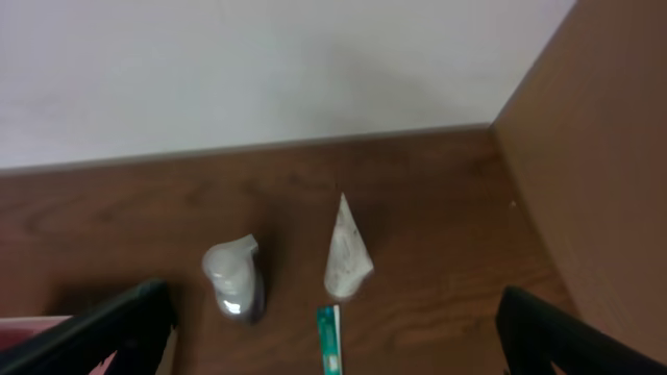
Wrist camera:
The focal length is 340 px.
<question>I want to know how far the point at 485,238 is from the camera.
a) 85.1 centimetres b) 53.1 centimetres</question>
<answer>b</answer>
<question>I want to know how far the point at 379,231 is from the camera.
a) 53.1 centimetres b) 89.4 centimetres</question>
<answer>a</answer>
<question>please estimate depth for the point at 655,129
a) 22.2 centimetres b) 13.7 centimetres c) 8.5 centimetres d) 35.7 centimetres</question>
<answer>d</answer>
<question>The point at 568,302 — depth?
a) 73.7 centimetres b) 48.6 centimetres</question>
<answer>b</answer>
